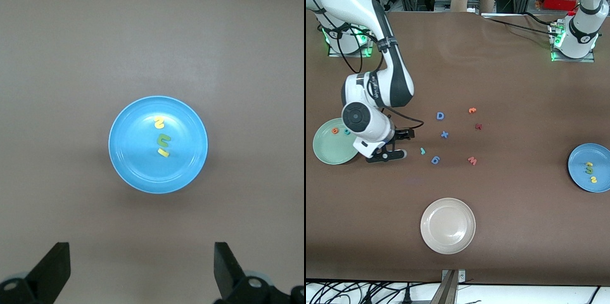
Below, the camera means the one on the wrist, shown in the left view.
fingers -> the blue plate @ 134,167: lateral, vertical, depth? Left by 0.040 meters; up by 0.005 meters; forward by 0.348 meters
